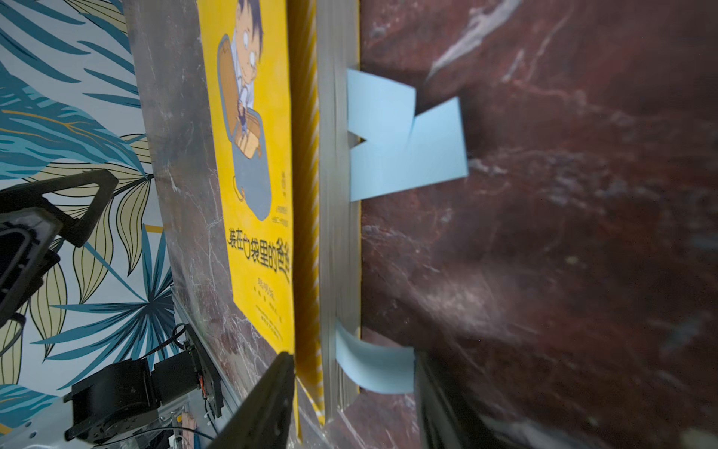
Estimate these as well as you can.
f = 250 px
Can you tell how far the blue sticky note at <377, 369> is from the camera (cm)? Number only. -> 9.3
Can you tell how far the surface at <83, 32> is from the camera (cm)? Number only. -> 52.4
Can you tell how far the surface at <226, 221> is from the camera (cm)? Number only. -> 19.8
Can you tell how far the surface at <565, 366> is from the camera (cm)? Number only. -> 6.4
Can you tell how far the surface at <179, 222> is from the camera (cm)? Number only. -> 43.4
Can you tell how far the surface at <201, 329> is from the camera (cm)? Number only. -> 43.8
